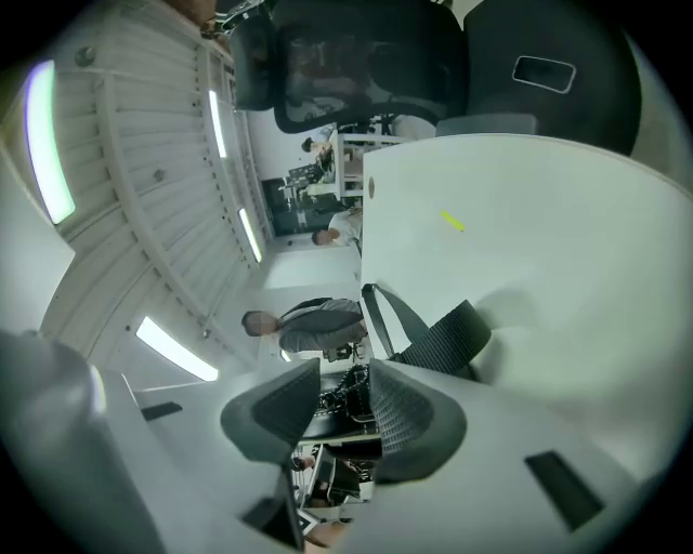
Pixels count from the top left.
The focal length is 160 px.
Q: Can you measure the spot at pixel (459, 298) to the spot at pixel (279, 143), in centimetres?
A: It comes to 488.8 centimetres.
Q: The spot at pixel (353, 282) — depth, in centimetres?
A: Roughly 341.7 centimetres.
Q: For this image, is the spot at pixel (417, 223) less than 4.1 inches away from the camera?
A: No
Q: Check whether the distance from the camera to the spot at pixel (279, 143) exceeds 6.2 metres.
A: No
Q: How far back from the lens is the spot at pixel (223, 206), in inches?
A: Estimated at 101.0 inches.
